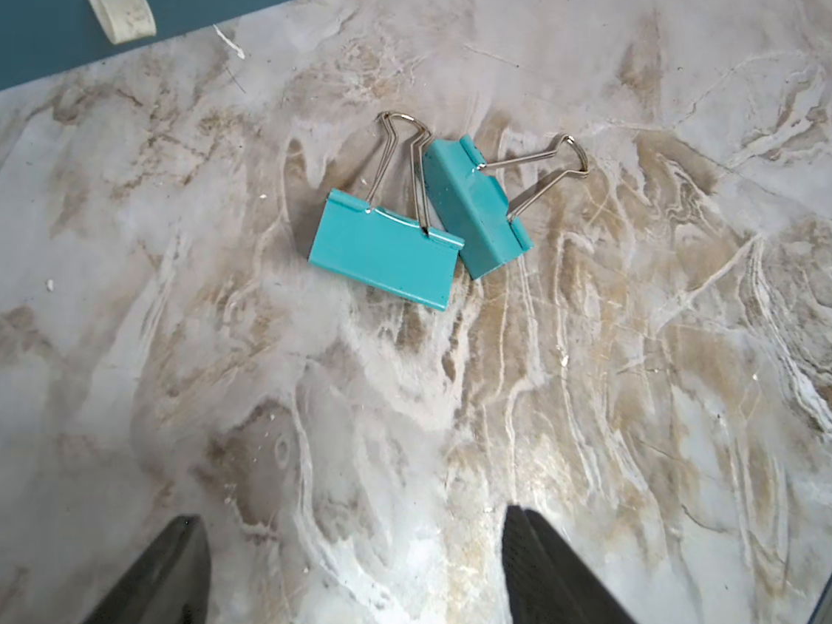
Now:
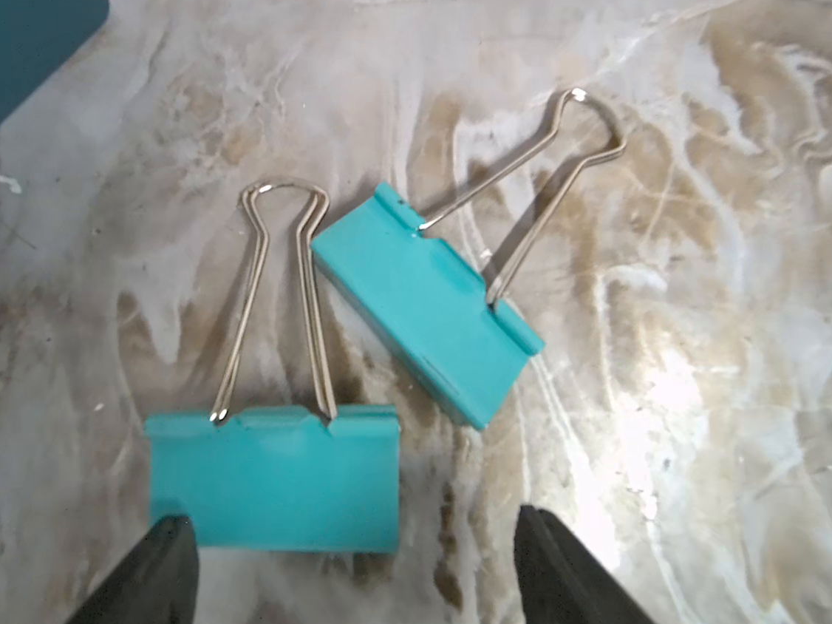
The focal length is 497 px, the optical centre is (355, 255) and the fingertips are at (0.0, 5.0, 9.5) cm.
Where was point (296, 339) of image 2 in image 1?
[394, 202]
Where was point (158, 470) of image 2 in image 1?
[324, 222]
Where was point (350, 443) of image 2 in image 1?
[434, 245]
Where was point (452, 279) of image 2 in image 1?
[494, 197]
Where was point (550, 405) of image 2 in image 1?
[524, 289]
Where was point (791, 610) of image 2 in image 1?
[624, 436]
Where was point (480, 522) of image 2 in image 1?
[473, 337]
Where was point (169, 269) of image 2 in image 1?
[326, 137]
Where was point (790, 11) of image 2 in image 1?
[676, 145]
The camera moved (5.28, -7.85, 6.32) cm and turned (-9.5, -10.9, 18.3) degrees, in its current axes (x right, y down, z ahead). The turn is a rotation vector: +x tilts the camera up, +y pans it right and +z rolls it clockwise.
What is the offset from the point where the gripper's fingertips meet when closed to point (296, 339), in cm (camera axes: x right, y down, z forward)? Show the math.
Match in image 1: (394, 202)
Lens distortion: small
Corrected for the turn = (394, 202) rotated by (9.5, 10.9, -18.3) degrees = (460, 89)
Shift in y = 89 - 339 = -250 px
Pixels from centre = 89 - 255 = -166 px
Depth = (focal length * move down - pixels from centre * move ahead) / shift = (497 * (-7.85) - (-166) * 6.32) / (-250) = (-3901.45 - (-1049.12)) / (-250) = -2852.33 / (-250) = 11.4 cm
Right of the camera = (x - centre x) * depth / focal length = (296 - 355) * 11.4 / 497 = -1.4 cm
Down from the camera = (y - centre y) * depth / focal length = (339 - 255) * 11.4 / 497 = 1.9 cm
Offset = (right, down, depth) - fingertips = (-1.4, 1.9, 11.4) - (0.0, 5.0, 9.5) = (-1.4, -3.1, 1.9) cm
Between the fingers? no
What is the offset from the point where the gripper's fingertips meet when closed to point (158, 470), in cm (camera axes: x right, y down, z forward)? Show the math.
Match in image 1: (324, 222)
Lens distortion: small
Corrected for the turn = (324, 222) rotated by (9.5, 10.9, -18.3) degrees = (395, 135)
Shift in y = 135 - 470 = -335 px
Pixels from centre = 135 - 255 = -120 px
Depth = (focal length * move down - pixels from centre * move ahead) / shift = (497 * (-7.85) - (-120) * 6.32) / (-335) = (-3901.45 - (-758.4)) / (-335) = -3143.05 / (-335) = 9.4 cm
Right of the camera: about -3.7 cm
Down from the camera: about 3.8 cm
Offset = (right, down, depth) - fingertips = (-3.7, 3.8, 9.4) - (0.0, 5.0, 9.5) = (-3.7, -1.2, -0.1) cm
Between the fingers? maybe
